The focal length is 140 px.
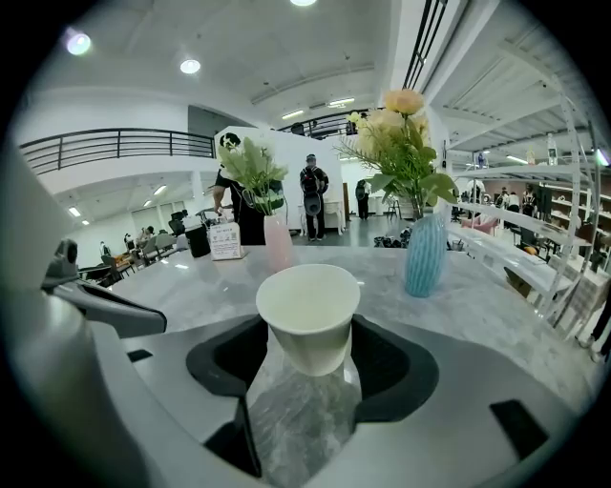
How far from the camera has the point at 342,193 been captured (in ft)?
10.523

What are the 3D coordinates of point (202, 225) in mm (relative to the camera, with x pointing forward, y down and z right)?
(514, -92, -439)

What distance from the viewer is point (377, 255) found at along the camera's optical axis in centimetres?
33.5

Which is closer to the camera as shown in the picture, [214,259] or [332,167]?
[214,259]

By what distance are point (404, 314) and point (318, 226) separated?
114.43 inches

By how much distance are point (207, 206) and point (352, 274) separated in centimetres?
513.3

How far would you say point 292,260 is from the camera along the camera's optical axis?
1.017 ft

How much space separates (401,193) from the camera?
0.165m

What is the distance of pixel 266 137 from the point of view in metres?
0.249

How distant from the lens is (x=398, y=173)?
153 mm

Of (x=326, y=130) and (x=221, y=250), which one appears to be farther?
(x=326, y=130)

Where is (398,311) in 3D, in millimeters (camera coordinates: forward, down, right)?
(168, 86, 121)

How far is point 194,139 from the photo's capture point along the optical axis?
316.5 cm

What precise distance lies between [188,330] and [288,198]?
3.572 metres

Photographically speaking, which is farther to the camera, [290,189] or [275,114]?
[275,114]

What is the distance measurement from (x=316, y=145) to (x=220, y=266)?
12.195 feet

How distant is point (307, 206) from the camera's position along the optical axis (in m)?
2.832
